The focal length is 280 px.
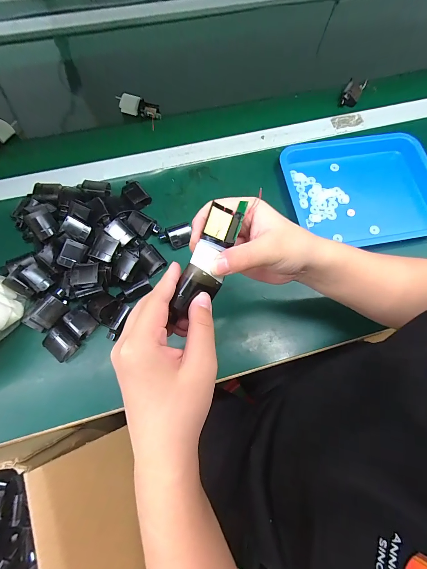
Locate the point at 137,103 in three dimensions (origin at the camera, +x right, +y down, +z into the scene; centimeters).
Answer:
(-15.3, -36.6, 56.1)

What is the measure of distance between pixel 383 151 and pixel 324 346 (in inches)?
16.26

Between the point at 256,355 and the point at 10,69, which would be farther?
the point at 10,69

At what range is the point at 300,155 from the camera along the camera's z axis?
1.764 feet

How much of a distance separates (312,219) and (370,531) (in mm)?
436

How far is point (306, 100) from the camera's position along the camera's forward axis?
0.595m

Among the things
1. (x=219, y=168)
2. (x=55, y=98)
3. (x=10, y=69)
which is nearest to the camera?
(x=219, y=168)

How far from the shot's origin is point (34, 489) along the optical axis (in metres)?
0.256

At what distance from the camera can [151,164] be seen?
540mm

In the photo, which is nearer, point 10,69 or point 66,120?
point 10,69

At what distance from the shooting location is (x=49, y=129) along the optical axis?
3.413 feet

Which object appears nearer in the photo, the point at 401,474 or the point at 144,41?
the point at 401,474

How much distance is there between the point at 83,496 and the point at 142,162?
0.516 meters

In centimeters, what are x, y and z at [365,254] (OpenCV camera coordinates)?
(18.1, -3.6, 33.1)

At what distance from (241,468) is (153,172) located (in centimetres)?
54.5

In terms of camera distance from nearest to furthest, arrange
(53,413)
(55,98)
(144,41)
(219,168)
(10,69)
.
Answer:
(53,413), (219,168), (144,41), (10,69), (55,98)

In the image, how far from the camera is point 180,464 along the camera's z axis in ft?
0.637

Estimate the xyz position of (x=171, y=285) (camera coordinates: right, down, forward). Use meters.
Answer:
(-0.035, 0.001, 0.237)

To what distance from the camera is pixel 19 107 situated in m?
0.962

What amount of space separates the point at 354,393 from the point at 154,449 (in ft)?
0.754

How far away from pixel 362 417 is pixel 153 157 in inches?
20.92

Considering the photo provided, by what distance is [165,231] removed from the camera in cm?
47.5

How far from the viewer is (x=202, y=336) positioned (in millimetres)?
226
